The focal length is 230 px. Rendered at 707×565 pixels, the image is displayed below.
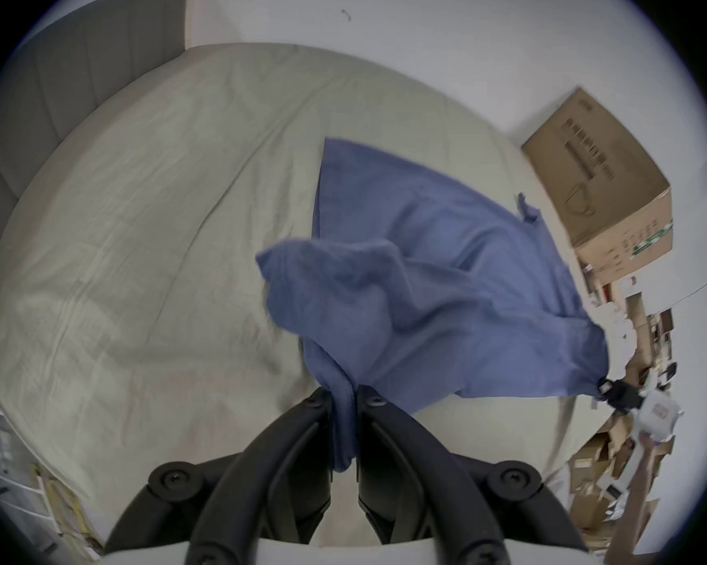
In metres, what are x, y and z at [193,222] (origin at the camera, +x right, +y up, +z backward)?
(-0.157, 0.062, -0.186)

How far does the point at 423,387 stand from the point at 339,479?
0.112 meters

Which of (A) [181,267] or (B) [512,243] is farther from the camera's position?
(B) [512,243]

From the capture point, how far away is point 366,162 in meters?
0.289

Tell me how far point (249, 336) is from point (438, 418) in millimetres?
198

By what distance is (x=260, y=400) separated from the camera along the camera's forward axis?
0.154 metres

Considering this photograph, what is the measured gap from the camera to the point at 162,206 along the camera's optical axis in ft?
0.590

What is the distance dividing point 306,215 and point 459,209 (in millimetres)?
227

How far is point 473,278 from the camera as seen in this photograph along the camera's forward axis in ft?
0.869

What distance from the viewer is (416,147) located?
1.182 feet

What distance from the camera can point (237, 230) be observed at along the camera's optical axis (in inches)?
7.83

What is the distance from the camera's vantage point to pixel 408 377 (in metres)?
0.186

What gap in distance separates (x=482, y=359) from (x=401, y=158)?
0.991ft

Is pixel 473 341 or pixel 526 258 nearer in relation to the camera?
pixel 473 341

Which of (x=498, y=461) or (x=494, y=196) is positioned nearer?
(x=498, y=461)

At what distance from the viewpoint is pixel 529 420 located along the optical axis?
0.238 metres

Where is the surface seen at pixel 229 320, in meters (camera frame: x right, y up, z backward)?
(-0.102, -0.030, -0.168)

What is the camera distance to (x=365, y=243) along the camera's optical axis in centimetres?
23.0

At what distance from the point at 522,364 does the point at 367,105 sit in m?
0.532

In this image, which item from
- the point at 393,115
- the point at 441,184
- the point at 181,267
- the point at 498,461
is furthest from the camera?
the point at 393,115

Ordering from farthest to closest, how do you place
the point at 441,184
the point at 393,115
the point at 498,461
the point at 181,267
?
the point at 393,115 → the point at 441,184 → the point at 498,461 → the point at 181,267

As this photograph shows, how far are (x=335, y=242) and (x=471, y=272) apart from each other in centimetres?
17.6

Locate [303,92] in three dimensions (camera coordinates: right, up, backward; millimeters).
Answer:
(-90, 362, -334)
